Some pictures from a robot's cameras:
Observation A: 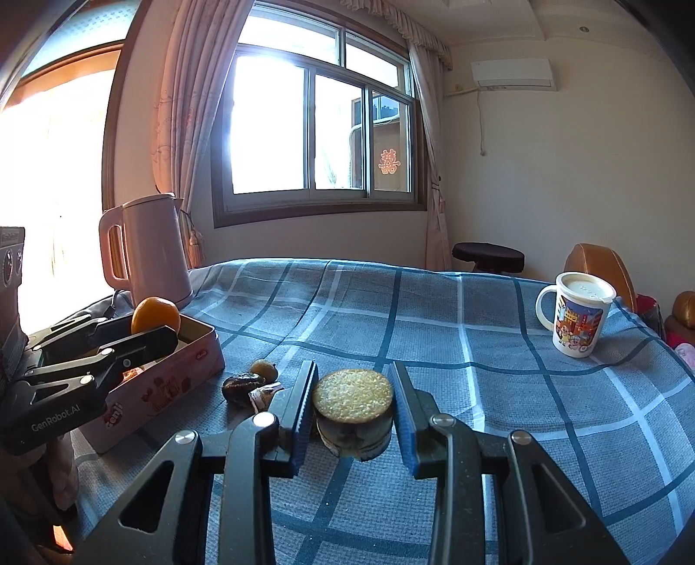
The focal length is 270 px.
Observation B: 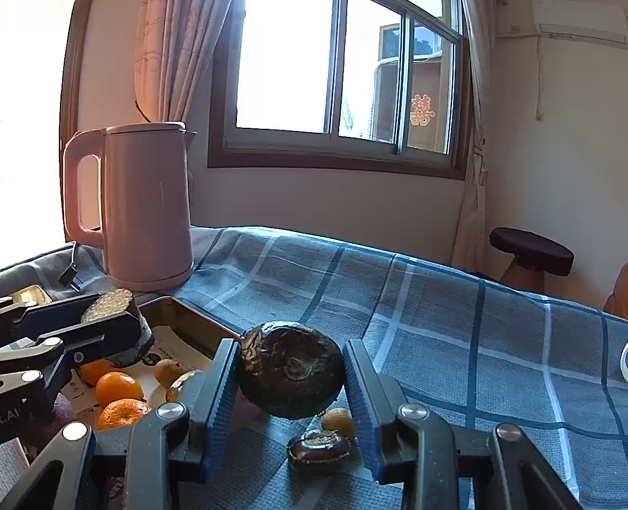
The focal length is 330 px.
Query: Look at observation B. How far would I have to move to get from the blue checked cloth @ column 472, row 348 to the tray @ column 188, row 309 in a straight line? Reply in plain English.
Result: The distance separating the blue checked cloth @ column 472, row 348 and the tray @ column 188, row 309 is roughly 32 cm.
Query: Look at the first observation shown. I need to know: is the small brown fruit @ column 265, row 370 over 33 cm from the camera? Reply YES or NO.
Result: NO
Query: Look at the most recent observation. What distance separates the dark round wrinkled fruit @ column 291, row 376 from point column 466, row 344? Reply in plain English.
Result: The distance from the dark round wrinkled fruit @ column 291, row 376 to point column 466, row 344 is 31 cm.
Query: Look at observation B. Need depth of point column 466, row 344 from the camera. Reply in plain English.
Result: Measured from the camera, point column 466, row 344 is 35 cm away.
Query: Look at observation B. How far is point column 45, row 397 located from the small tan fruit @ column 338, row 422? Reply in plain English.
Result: In the real scene, point column 45, row 397 and the small tan fruit @ column 338, row 422 are separated by 20 cm, point to point.
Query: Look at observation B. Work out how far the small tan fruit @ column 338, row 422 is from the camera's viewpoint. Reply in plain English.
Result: The distance between the lens and the small tan fruit @ column 338, row 422 is 22 cm.
